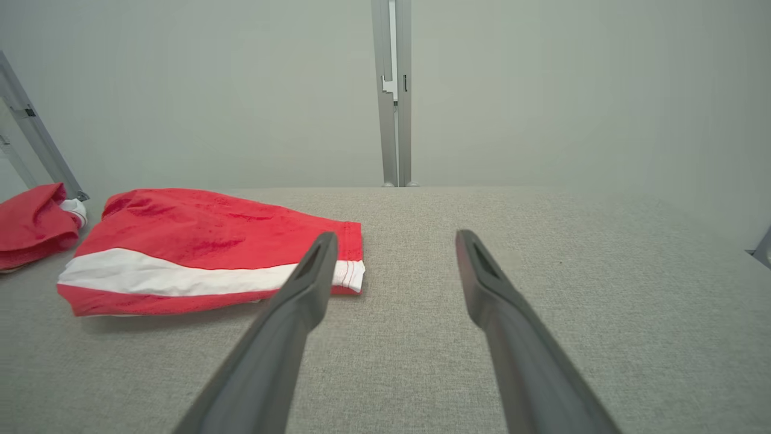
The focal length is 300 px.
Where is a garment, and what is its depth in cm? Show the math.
Position in the image: (188, 251)
Edge pixels: (75, 253), (361, 248)
Size in the image = sqrt((361 - 75)^2 + (253 - 248)^2) = 286 px
True size ≈ 26.0 cm
Depth = focal length * true size / size in the image = 300 * 26.0 / 286 = 27.3 cm
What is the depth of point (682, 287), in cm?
27.4
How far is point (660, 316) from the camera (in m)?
0.248
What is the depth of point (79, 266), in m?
0.242
